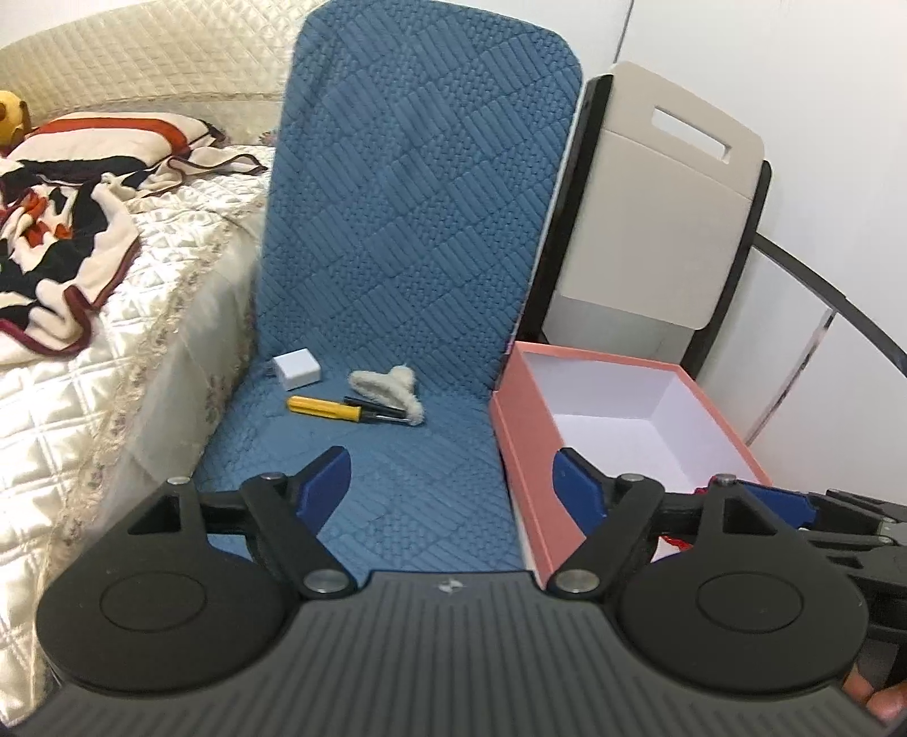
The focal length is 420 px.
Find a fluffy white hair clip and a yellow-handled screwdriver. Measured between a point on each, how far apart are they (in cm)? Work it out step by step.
Fluffy white hair clip: pixel (391, 386), depth ≈ 57.7 cm
Yellow-handled screwdriver: pixel (326, 407), depth ≈ 54.1 cm
Difference across the image ≈ 8.9 cm
Depth difference = 57.7 − 54.1 = 3.6 cm
Distance = √(difference across the image² + depth difference²) = √(8.9² + 3.6²) = 9.6 cm
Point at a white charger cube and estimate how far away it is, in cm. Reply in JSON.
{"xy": [295, 371], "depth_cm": 57.1}
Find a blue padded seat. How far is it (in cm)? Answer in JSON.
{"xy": [363, 476], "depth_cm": 48.1}
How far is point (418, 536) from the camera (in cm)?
42.6
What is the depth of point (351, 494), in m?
0.452
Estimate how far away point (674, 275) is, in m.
0.574
